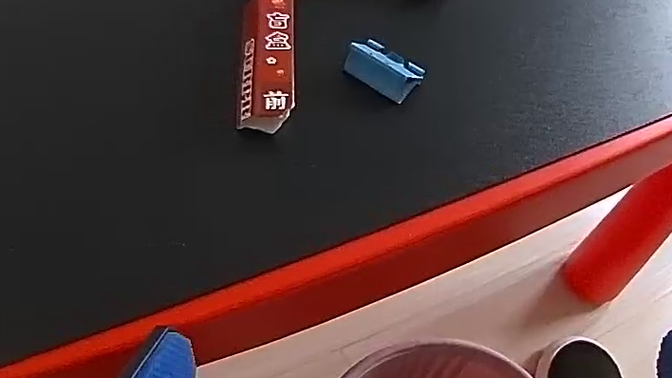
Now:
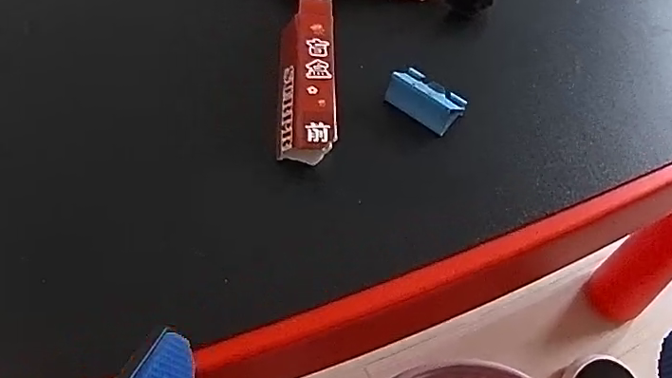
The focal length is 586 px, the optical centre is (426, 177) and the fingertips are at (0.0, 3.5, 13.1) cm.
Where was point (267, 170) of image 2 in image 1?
[228, 140]
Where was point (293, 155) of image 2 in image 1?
[252, 123]
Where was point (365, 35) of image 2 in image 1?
[326, 9]
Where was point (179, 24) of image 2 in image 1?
[146, 3]
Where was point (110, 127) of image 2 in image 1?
[78, 103]
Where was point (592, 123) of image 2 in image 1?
[551, 92]
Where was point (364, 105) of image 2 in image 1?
[323, 76]
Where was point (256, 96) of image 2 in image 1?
[219, 70]
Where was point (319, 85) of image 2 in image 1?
[278, 56]
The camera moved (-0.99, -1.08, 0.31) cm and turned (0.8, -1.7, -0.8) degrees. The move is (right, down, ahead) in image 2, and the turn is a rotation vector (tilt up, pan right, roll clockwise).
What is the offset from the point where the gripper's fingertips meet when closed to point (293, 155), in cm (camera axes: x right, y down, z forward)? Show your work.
Same point in image 1: (252, 123)
Lens distortion: small
With the camera's turn undone = (252, 123) rotated by (-0.8, 1.7, 0.8) degrees = (272, 129)
Parallax in y = 129 − 155 = -26 px
Pixels from centre = 129 − 177 = -48 px
Depth = (focal length × move down − pixels from centre × move ahead) / parallax = (586 × (-1.08) − (-48) × 0.31) / (-26) = (-632.88 − (-14.88)) / (-26) = -618 / (-26) = 23.8 cm
Right of the camera = (x − centre x) × depth / focal length = (293 − 426) × 23.8 / 586 = -5.4 cm
Down from the camera = (y − centre y) × depth / focal length = (155 − 177) × 23.8 / 586 = -0.9 cm
From the fingertips = (right, down, depth) − fingertips = (-5.4, -0.9, 23.8) − (0.0, 3.5, 13.1) = (-5.4, -4.4, 10.7) cm
If I closed now, would that point be between the fingertips? no
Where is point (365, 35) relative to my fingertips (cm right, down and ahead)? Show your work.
Same point in image 1: (326, 9)
Lens distortion: small
With the camera's turn undone = (326, 9) rotated by (-0.8, 1.7, 0.8) degrees = (346, 17)
Parallax in x = 346 − 365 = -19 px
Pixels from centre = 346 − 426 = -80 px
Depth = (focal length × move right − pixels from centre × move ahead) / parallax = (586 × (-0.99) − (-80) × 0.31) / (-19) = (-580.14 − (-24.8)) / (-19) = -555.34 / (-19) = 29.2 cm
Right of the camera = (x − centre x) × depth / focal length = (365 − 426) × 29.2 / 586 = -3.0 cm
Down from the camera = (y − centre y) × depth / focal length = (35 − 177) × 29.2 / 586 = -7.1 cm
From the fingertips = (right, down, depth) − fingertips = (-3.0, -7.1, 29.2) − (0.0, 3.5, 13.1) = (-3.0, -10.6, 16.1) cm
If I closed now, would that point be between the fingertips? no
